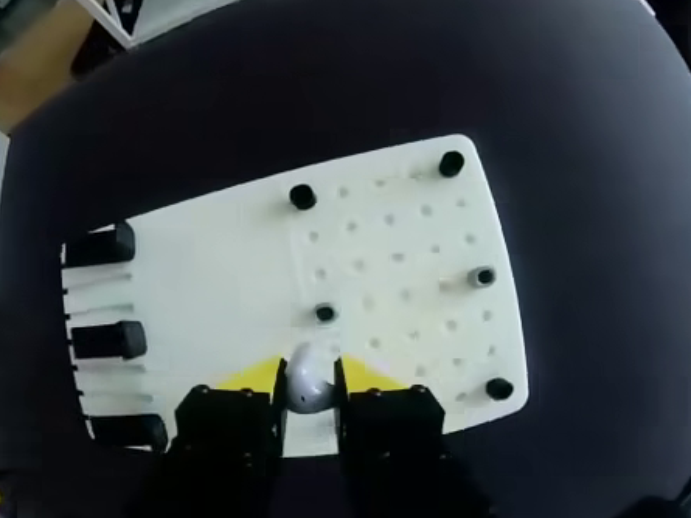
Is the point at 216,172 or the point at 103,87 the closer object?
the point at 216,172

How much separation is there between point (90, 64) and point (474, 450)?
5.864ft

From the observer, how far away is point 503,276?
0.16 metres

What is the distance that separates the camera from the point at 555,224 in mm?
164

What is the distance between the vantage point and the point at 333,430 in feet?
0.52

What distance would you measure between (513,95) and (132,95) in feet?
0.94

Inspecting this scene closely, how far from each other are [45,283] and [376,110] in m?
0.29

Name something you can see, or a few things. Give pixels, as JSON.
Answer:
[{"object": "small white earbud", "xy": [306, 382]}]

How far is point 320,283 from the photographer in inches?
6.56

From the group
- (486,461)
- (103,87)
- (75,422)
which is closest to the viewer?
(486,461)

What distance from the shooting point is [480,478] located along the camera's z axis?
151mm

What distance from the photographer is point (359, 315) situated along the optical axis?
16.4cm

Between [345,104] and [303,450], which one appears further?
[345,104]

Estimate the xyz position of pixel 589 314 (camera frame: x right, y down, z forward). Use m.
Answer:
(0.148, 0.035, 0.156)

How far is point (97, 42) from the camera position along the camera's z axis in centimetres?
97.0

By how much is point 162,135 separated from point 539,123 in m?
0.25

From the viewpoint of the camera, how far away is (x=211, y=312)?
169 millimetres

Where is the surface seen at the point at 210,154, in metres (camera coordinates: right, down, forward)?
(-0.084, -0.065, 0.185)
